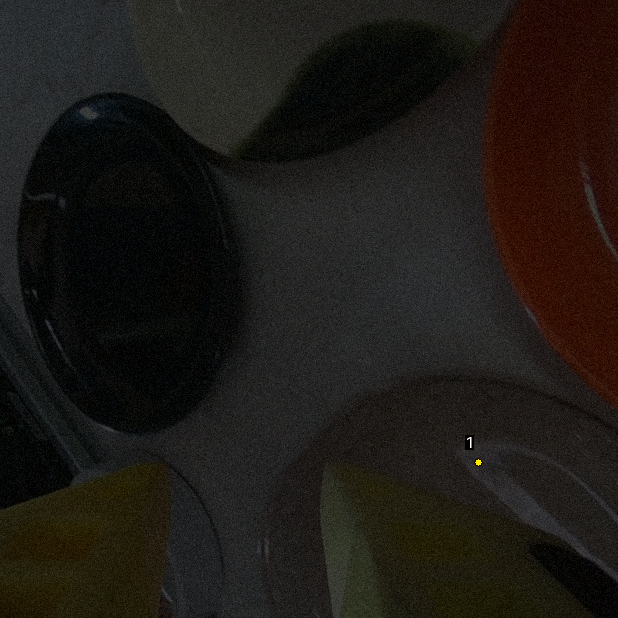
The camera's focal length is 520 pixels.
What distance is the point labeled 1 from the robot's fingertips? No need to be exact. around 93 mm
